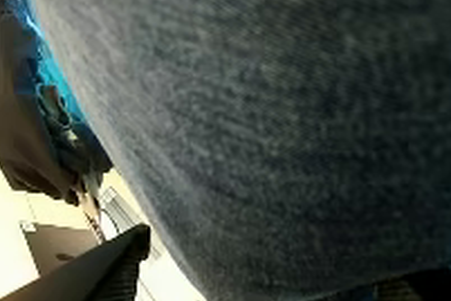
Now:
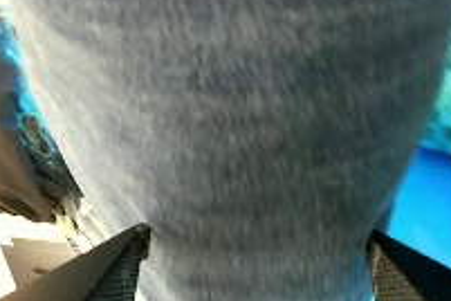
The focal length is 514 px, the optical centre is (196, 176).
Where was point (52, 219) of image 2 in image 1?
[74, 198]
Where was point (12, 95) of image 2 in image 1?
[30, 64]
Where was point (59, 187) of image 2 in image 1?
[78, 161]
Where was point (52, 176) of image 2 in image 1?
[72, 150]
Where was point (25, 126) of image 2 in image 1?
[43, 96]
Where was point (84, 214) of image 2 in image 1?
[104, 190]
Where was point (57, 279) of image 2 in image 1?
on the gripper
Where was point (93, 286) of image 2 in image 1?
on the gripper
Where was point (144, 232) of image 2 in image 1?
on the gripper
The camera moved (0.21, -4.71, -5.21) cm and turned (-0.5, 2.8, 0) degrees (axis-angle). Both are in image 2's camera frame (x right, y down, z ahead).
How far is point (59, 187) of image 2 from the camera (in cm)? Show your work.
In image 1: (78, 161)
Lens distortion: small
With the camera's turn undone = (78, 161) rotated by (0.5, -2.8, 0) degrees = (51, 156)
Shift in y = 156 - 187 = -31 px
Pixels from centre = 156 - 176 = -20 px
Depth = (focal length * move down - pixels from centre * move ahead) / shift = (514 * (-4.71) - (-20) * (-5.21)) / (-31) = (-2420.94 - 104.2) / (-31) = -2525.14 / (-31) = 81.5 cm
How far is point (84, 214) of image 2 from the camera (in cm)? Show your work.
In image 1: (104, 190)
Lens distortion: small
With the camera's turn undone = (104, 190) rotated by (0.5, -2.8, 0) degrees = (78, 186)
Shift in y = 186 - 214 = -28 px
Pixels from centre = 186 - 176 = 10 px
Depth = (focal length * move down - pixels from centre * move ahead) / shift = (514 * (-4.71) - 10 * (-5.21)) / (-28) = (-2420.94 - (-52.1)) / (-28) = -2368.84 / (-28) = 84.6 cm
